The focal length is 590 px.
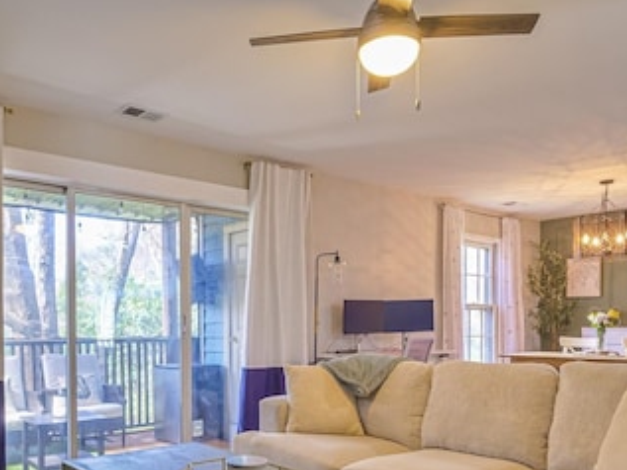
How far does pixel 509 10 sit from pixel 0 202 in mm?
2811

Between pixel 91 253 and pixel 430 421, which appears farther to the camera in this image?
pixel 91 253

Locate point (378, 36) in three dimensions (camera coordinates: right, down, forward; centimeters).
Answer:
(21, -68, 228)

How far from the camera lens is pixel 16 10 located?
2.58m

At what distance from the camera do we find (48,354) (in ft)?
11.9

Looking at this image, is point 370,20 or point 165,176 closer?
point 370,20

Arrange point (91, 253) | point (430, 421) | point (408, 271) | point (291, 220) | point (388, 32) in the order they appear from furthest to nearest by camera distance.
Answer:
point (408, 271), point (291, 220), point (91, 253), point (430, 421), point (388, 32)

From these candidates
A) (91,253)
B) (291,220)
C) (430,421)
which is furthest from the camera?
(291,220)

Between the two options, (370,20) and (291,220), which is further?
(291,220)

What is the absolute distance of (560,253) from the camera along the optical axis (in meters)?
8.42

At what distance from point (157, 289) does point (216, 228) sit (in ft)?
2.55

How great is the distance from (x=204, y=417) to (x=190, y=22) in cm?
305

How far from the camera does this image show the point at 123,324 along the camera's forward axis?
409cm

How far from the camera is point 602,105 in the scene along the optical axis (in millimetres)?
4254

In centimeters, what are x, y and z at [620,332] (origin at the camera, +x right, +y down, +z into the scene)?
(342, 117, 726)

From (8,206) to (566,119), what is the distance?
3769 mm

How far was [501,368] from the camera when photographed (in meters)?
2.97

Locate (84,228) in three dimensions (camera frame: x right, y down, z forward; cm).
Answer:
(-159, -5, 394)

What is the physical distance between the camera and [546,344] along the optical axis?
8.39 meters

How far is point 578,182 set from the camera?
20.9 ft

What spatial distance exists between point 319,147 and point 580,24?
2.14 m

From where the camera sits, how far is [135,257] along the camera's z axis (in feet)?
13.9

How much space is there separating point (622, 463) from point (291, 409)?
1626 mm
